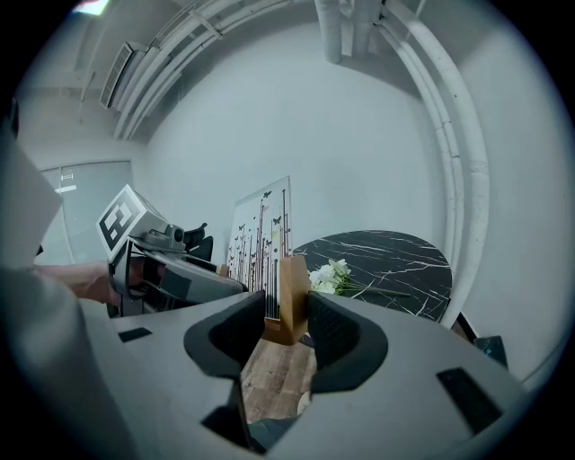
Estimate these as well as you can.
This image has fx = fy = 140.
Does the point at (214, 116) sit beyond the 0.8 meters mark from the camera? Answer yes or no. yes
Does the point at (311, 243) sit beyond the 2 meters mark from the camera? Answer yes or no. no
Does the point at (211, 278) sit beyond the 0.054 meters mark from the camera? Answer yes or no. yes
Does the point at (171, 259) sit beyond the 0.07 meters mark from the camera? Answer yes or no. yes
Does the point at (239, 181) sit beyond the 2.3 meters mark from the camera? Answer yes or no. no
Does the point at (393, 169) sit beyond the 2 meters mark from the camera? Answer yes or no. no
